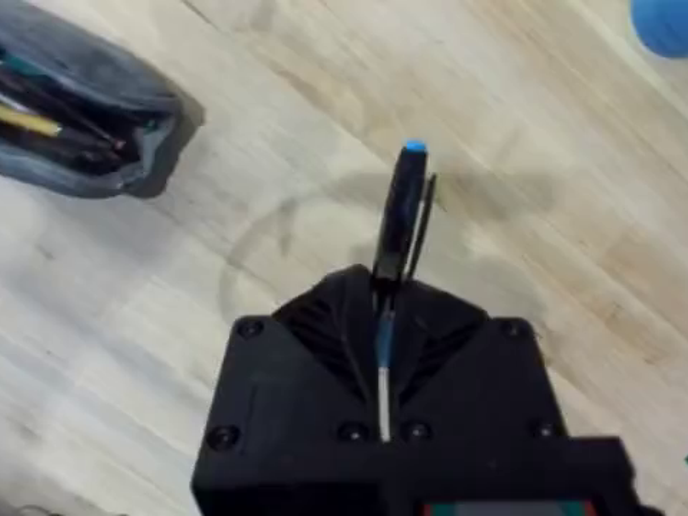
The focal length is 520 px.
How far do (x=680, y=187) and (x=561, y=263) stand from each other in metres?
0.12

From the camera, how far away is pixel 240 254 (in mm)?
409

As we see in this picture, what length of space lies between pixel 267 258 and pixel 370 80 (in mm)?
156

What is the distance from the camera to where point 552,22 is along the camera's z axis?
1.280 ft

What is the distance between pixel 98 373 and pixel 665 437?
0.48 metres

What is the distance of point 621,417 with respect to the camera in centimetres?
44.2

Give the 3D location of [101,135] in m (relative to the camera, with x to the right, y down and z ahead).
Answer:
(-0.162, -0.082, 0.361)

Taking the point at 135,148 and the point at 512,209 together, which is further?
the point at 512,209

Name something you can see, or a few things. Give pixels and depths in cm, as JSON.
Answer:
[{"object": "open bag", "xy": [43, 122], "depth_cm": 35.4}]

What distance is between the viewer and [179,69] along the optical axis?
386mm

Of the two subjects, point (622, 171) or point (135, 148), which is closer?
point (135, 148)

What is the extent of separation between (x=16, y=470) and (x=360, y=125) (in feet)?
1.25

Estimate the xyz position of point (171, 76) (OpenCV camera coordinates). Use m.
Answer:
(-0.124, -0.132, 0.387)

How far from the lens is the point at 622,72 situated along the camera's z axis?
0.40 m

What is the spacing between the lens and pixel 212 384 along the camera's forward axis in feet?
1.39

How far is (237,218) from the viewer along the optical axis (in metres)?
0.41

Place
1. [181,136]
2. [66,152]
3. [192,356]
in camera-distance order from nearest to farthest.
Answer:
[66,152] → [181,136] → [192,356]

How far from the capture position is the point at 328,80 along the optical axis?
39.1 centimetres
